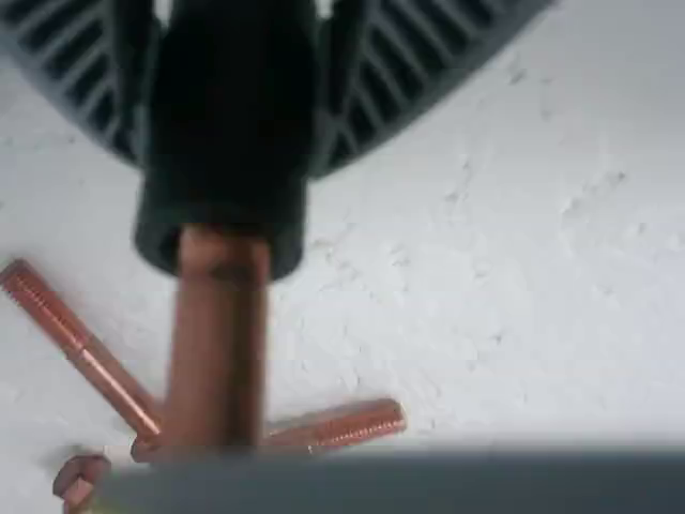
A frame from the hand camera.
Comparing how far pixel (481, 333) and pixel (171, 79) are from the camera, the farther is pixel (481, 333).
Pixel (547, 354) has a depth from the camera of 212 millimeters.
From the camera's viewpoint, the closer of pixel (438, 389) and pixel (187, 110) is pixel (187, 110).
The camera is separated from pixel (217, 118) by 61 millimeters.
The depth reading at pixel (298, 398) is 213 millimeters.
